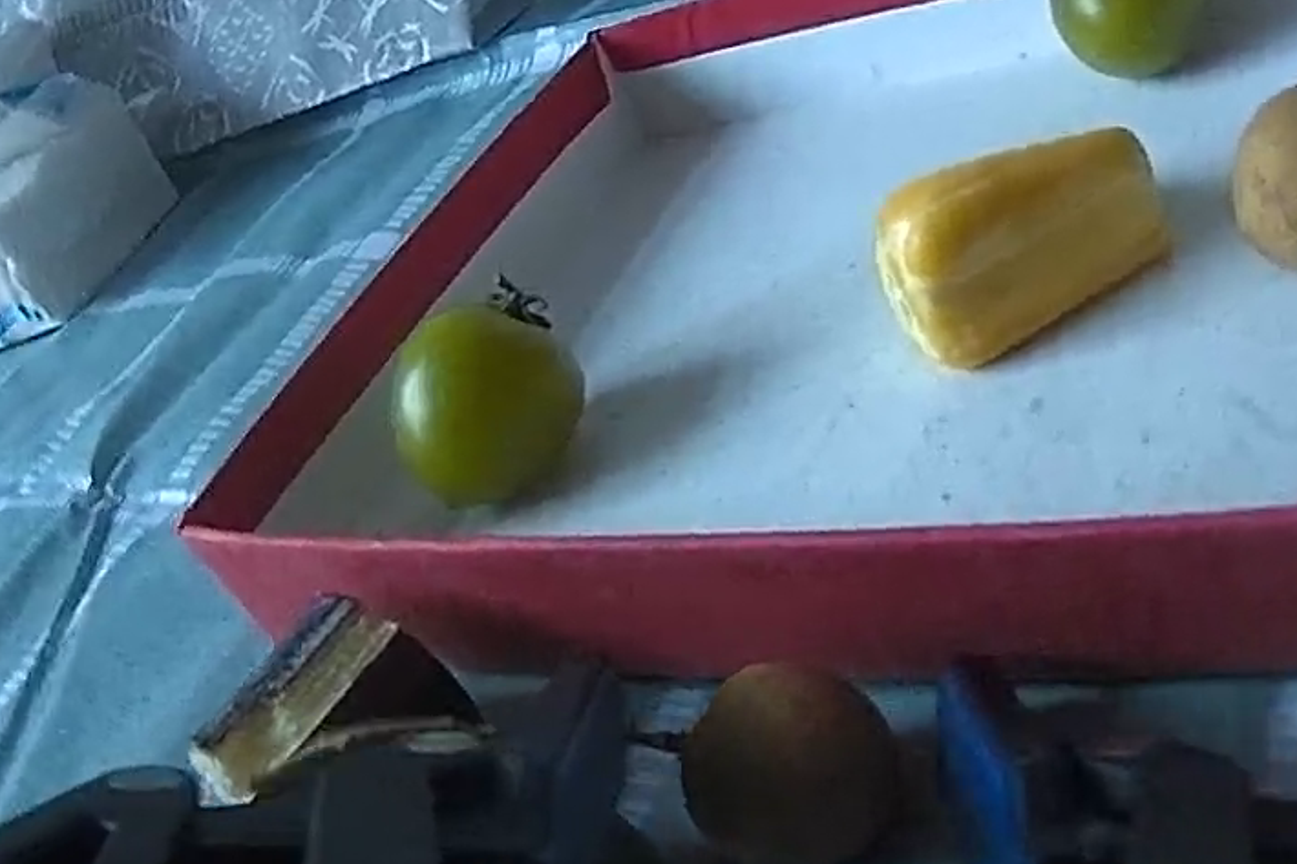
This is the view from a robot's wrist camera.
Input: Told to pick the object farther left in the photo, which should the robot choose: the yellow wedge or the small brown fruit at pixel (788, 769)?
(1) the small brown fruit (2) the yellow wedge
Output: 1
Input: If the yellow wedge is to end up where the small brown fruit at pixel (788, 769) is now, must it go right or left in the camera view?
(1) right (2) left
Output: 2
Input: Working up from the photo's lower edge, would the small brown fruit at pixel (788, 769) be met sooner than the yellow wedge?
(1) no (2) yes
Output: 2
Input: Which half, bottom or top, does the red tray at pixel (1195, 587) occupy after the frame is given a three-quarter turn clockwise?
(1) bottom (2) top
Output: 2
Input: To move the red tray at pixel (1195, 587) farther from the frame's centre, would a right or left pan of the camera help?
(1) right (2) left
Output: 2
